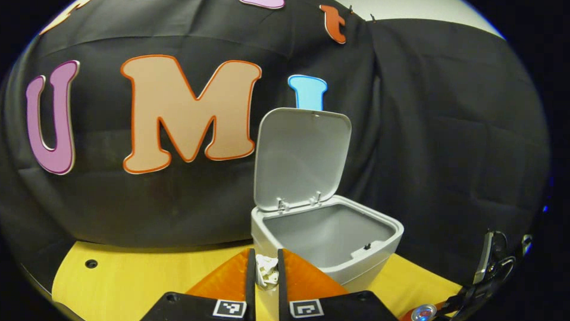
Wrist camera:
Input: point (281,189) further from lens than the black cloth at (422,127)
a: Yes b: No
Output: b: No
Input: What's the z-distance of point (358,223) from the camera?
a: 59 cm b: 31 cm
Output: b: 31 cm
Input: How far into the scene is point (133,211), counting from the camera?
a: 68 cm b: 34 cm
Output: b: 34 cm
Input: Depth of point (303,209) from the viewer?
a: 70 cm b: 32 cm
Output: b: 32 cm
